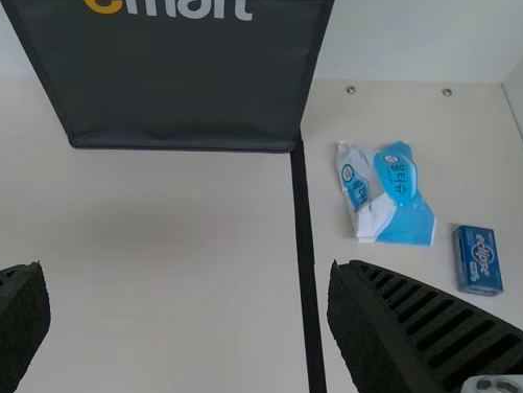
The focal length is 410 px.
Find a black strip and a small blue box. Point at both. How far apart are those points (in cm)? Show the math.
Black strip: pixel (309, 291), depth ≈ 45.6 cm
Small blue box: pixel (476, 260), depth ≈ 45.5 cm
Offset across the image ≈ 19.1 cm
Depth offset = 45.6 - 45.5 = 0.1 cm
Total distance = √(offset across the image² + depth offset²) = √(19.1² + 0.1²) = 19.1 cm
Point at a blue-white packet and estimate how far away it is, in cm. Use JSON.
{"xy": [388, 197], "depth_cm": 44.0}
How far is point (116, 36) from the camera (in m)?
0.388
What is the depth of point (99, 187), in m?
0.507
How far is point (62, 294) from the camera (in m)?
0.448
